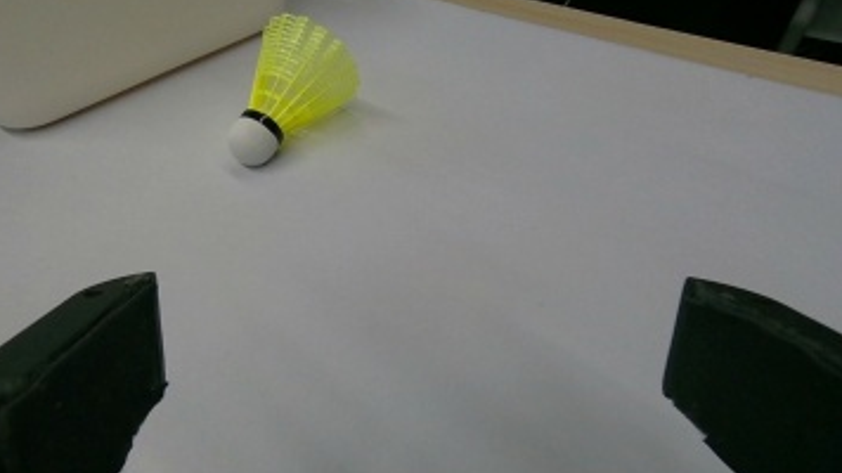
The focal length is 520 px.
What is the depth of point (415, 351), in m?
0.192
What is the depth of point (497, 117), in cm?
30.3
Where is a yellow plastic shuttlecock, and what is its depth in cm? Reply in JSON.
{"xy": [308, 72], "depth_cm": 28.3}
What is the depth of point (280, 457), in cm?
16.7
